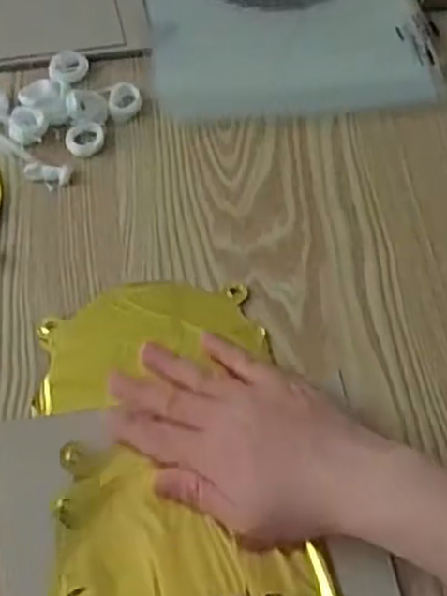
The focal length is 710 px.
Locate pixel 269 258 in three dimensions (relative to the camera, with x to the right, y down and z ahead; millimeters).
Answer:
(29, -26, 453)

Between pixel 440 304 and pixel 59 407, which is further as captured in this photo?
pixel 440 304

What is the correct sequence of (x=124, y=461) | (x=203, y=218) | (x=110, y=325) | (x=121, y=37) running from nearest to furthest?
(x=124, y=461) < (x=110, y=325) < (x=203, y=218) < (x=121, y=37)

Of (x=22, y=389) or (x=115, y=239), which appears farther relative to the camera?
(x=115, y=239)

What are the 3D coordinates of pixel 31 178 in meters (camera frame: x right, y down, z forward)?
(-0.127, -0.080, 0.472)

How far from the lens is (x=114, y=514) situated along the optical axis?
0.370m

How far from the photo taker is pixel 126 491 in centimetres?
37.4

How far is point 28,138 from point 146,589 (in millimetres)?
295

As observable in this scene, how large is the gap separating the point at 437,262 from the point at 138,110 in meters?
0.232

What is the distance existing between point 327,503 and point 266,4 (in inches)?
15.28

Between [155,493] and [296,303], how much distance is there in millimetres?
142

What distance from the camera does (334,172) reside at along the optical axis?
0.487 metres

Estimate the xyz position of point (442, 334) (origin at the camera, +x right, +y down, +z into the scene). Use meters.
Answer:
(0.134, 0.022, 0.433)

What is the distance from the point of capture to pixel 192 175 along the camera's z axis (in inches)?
18.95

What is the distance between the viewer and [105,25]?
540 mm

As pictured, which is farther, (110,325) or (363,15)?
(363,15)

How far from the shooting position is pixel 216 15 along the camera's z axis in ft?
1.784

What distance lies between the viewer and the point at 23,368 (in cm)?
41.0

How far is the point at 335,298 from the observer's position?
1.449 ft

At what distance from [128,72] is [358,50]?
0.175m

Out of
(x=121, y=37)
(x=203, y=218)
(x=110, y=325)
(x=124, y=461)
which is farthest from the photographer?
(x=121, y=37)

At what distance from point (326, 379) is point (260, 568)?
109mm

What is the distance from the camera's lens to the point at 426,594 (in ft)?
1.188
